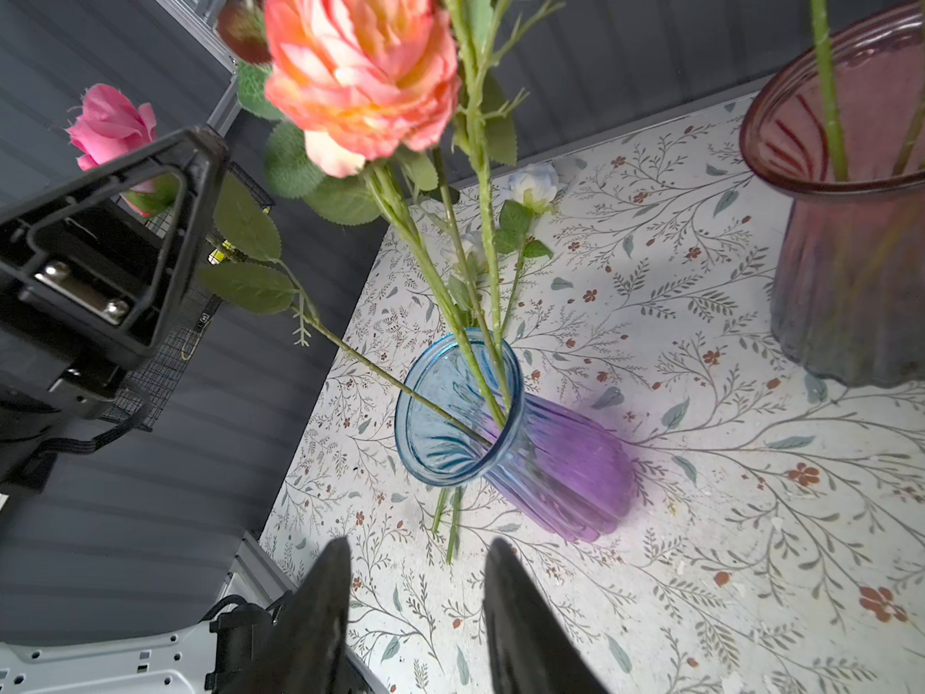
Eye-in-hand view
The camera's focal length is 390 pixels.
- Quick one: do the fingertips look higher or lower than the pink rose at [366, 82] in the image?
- In the image, the fingertips appear lower than the pink rose at [366, 82].
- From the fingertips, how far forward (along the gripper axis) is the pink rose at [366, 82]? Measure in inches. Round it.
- 4 inches more.
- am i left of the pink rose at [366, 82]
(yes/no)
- no
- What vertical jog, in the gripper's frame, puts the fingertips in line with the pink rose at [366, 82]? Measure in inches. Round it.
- Go 4 inches up.
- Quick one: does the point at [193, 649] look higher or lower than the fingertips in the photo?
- In the photo, the point at [193, 649] appears lower than the fingertips.
